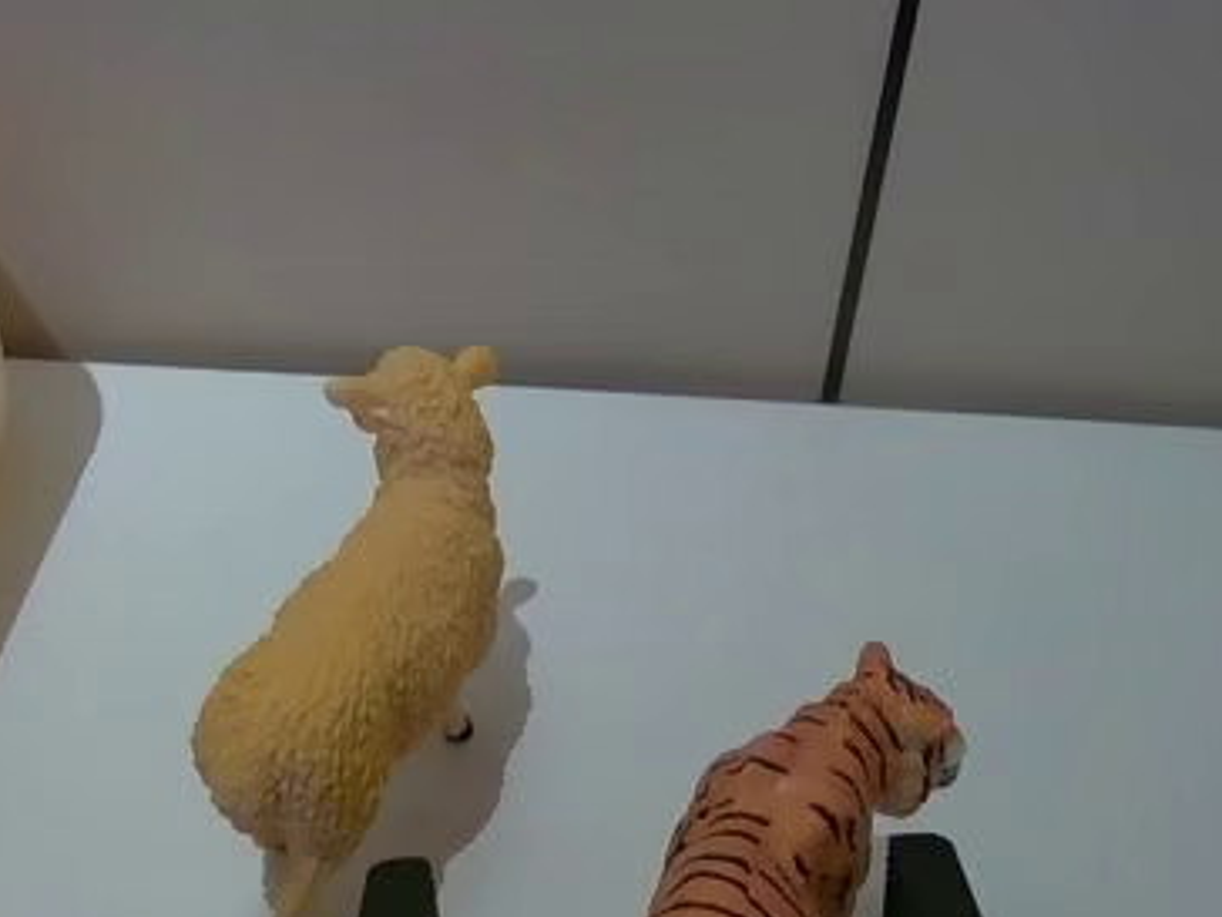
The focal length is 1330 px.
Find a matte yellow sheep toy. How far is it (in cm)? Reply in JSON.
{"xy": [364, 696], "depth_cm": 17.4}
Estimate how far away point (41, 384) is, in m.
0.300
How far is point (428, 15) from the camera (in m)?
0.259
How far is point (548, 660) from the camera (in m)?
0.252
